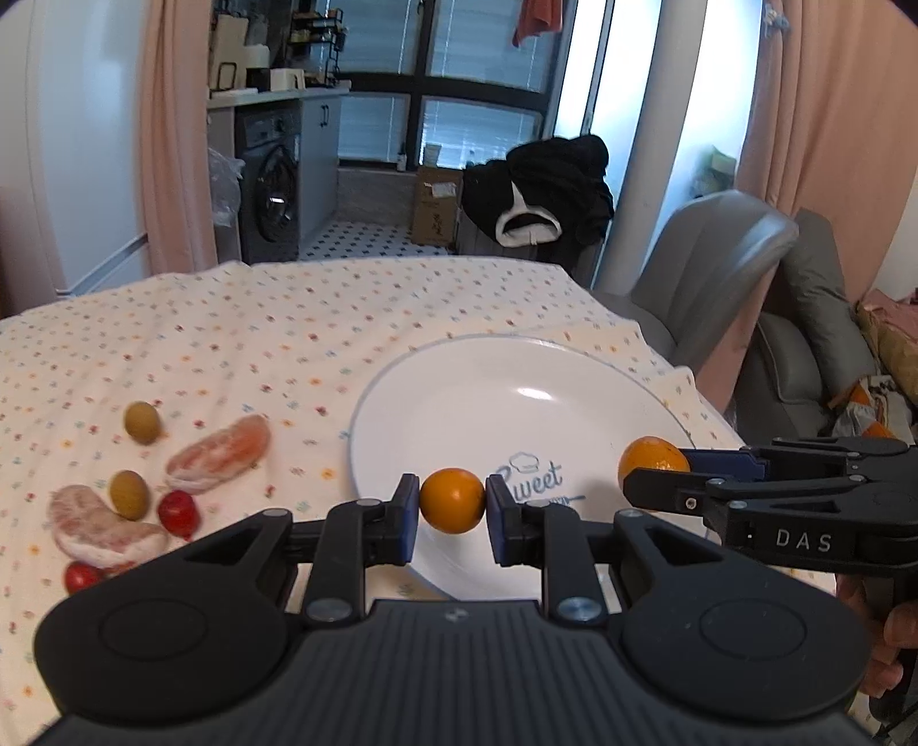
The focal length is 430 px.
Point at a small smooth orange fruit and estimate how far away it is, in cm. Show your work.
Location: (452, 500)
Endpoints: (452, 467), (452, 534)
Size in the image = 534 − 467 = 67 px
Actual size ≈ 2.2 cm
Distance = focal length × actual size / size in the image = 430 × 2.2 / 67 = 14.1 cm
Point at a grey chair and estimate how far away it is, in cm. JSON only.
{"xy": [706, 269], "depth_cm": 92.9}
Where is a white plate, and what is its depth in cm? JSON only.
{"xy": [459, 395], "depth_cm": 27.5}
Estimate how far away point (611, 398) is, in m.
0.283
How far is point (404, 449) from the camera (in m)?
0.233
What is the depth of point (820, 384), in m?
0.927
